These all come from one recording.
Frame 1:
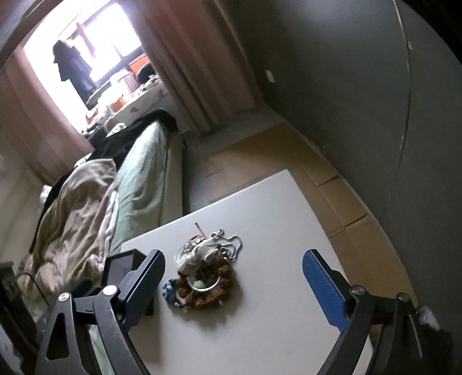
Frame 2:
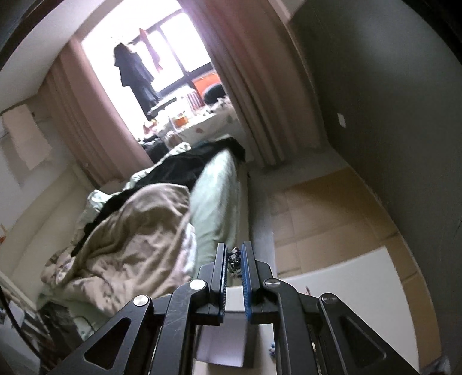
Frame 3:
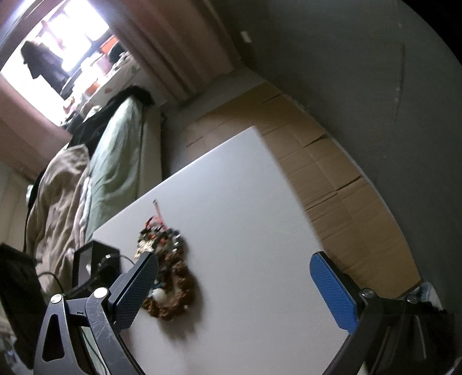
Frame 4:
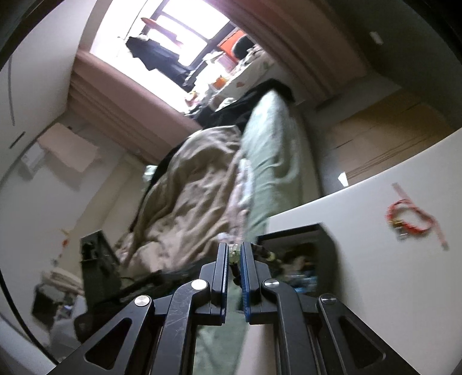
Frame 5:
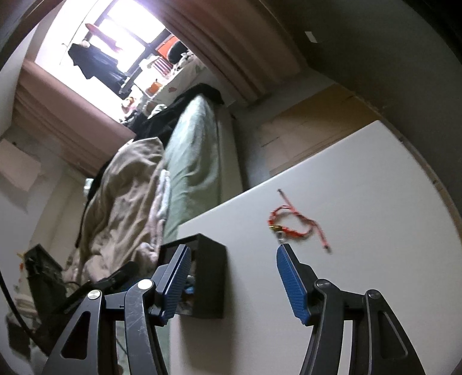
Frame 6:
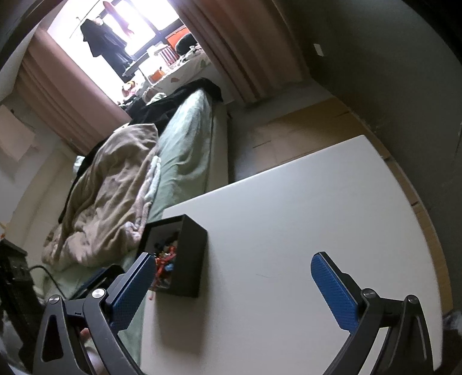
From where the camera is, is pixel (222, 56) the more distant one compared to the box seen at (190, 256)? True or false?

True

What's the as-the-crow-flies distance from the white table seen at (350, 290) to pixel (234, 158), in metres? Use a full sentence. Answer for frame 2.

Between the white table seen at (350, 290) and pixel (234, 158), the distance is 1.09 meters.

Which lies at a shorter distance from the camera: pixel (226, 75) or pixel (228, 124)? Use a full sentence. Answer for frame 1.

Comparing pixel (226, 75) and pixel (228, 124), the smaller distance from the camera belongs to pixel (226, 75).

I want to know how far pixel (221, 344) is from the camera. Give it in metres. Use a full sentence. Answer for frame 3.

Pixel (221, 344) sits 0.14 meters from the camera.

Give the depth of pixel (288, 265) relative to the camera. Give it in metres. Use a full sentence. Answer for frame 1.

Pixel (288, 265) appears at a camera distance of 0.22 meters.

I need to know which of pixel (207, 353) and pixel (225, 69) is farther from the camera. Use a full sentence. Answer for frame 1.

Of pixel (207, 353) and pixel (225, 69), the one sitting further away is pixel (225, 69).

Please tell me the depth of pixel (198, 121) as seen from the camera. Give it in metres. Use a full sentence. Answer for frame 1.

The distance between the lens and pixel (198, 121) is 1.49 meters.

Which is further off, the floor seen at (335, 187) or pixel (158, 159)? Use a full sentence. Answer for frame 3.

Ranking the floor seen at (335, 187) and pixel (158, 159) by depth, the farther comes out as pixel (158, 159).

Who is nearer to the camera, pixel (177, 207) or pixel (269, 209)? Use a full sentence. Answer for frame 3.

Looking at pixel (177, 207) and pixel (269, 209), what sits nearer the lens is pixel (269, 209).

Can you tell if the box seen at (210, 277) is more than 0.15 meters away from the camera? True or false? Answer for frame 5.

True

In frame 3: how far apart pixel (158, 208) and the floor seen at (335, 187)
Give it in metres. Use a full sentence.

The straight-line distance between pixel (158, 208) and the floor seen at (335, 187) is 0.59 meters.

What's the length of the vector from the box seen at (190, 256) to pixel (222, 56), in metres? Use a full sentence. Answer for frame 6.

From the box seen at (190, 256) to pixel (222, 56) it is 1.41 meters.

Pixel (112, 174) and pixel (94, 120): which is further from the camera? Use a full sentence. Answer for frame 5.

Between pixel (94, 120) and pixel (112, 174), the one that lies farther from the camera is pixel (94, 120).

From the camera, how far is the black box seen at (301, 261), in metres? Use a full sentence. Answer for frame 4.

The black box seen at (301, 261) appears at a camera distance of 0.21 meters.

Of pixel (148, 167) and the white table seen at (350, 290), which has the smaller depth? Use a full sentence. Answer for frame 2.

Between pixel (148, 167) and the white table seen at (350, 290), the one closer to the camera is the white table seen at (350, 290).

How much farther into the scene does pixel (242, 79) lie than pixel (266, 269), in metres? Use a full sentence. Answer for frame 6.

The extra depth of pixel (242, 79) over pixel (266, 269) is 1.06 meters.

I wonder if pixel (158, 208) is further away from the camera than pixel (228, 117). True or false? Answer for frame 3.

False

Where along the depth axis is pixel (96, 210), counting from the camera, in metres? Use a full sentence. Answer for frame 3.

Seen from the camera, pixel (96, 210) lies at a depth of 0.43 meters.

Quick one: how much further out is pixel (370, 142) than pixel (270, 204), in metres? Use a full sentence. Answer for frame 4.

Along the optical axis, pixel (370, 142) is offset behind pixel (270, 204) by 0.32 meters.

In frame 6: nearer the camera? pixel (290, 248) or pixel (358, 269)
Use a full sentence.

Of pixel (290, 248) and pixel (358, 269), the camera is closer to pixel (358, 269).

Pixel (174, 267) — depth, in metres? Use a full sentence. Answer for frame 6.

The z-distance from the camera to pixel (174, 267) is 0.21 meters.

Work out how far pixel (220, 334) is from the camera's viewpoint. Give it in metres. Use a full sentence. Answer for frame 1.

In camera coordinates, pixel (220, 334) has a depth of 0.19 meters.

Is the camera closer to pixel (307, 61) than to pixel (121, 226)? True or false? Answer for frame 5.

False

